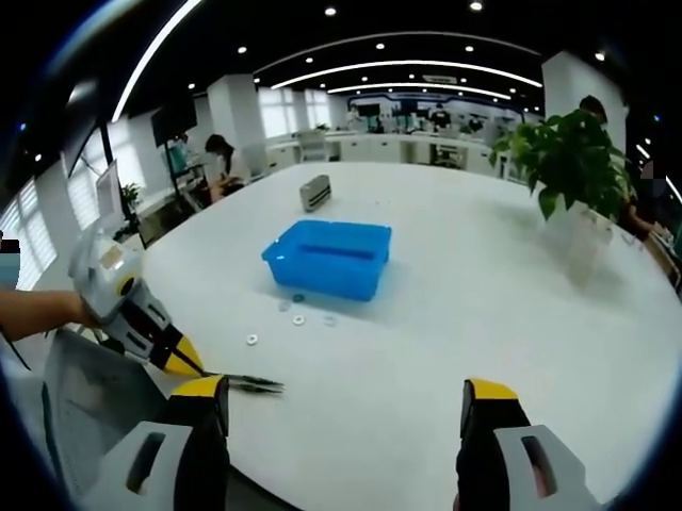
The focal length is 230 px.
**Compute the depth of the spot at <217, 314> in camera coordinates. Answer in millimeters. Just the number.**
295

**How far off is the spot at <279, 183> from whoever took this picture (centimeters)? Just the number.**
85.4

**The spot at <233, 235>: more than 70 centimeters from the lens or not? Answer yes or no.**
No

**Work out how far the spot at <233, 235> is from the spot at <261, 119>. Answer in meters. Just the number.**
4.607

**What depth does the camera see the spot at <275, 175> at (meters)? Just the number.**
1.028

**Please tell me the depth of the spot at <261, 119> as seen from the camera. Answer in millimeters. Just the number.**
3623

